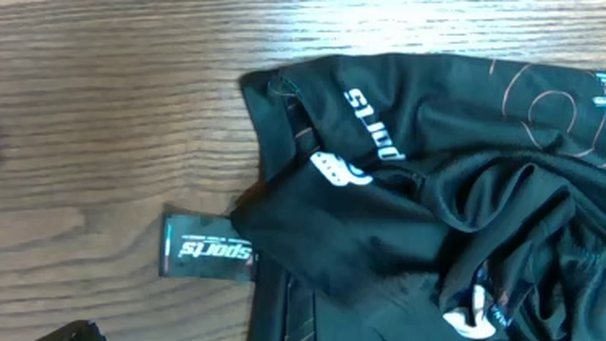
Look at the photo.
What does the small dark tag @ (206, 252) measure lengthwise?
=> approx. 42 millimetres
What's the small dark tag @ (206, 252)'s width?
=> approx. 29 millimetres
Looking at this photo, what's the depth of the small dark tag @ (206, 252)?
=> approx. 245 millimetres
